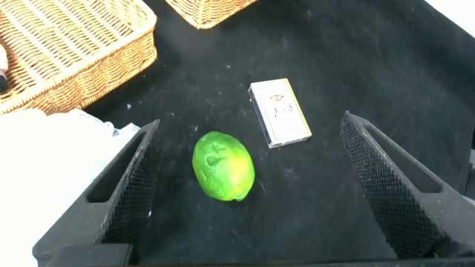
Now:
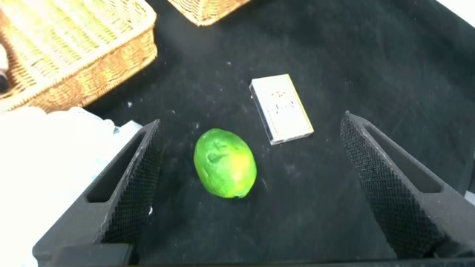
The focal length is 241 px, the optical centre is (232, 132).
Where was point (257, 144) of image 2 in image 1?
[256, 148]
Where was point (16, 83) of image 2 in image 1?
[15, 84]
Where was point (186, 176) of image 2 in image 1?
[185, 178]
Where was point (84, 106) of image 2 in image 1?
[83, 108]
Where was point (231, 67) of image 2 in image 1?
[231, 70]
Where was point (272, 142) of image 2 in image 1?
[270, 146]
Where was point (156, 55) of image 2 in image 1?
[155, 57]
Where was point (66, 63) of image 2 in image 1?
[66, 64]
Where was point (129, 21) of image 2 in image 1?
[129, 23]
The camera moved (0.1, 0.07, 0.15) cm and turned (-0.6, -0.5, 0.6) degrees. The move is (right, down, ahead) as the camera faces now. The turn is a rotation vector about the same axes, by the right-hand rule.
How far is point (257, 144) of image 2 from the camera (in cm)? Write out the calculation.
In image 1: (256, 148)
Lens distortion: small
Without the rotation = (256, 148) rotated by (0.6, 0.5, -0.6) degrees = (258, 145)
Parallax in x = 258 - 257 = 1 px, too small to triangulate
Estimated depth ~ 32.6 cm
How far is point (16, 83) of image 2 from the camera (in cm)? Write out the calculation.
In image 1: (15, 84)
Lens distortion: small
Without the rotation = (15, 84) rotated by (0.6, 0.5, -0.6) degrees = (18, 84)
Parallax in x = 18 - 16 = 2 px, too small to triangulate
Estimated depth ~ 27.8 cm
